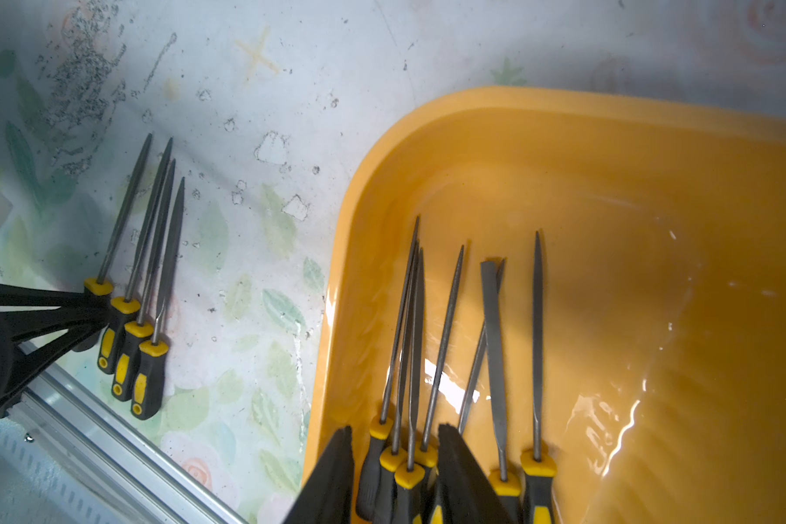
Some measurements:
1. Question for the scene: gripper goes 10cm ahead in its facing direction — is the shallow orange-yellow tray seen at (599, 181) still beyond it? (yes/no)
No
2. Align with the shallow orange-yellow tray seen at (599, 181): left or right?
Right, that's it.
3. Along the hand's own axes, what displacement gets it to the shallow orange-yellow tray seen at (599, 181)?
You'd move 9.7cm to the right, 6.2cm up and 7.8cm forward.
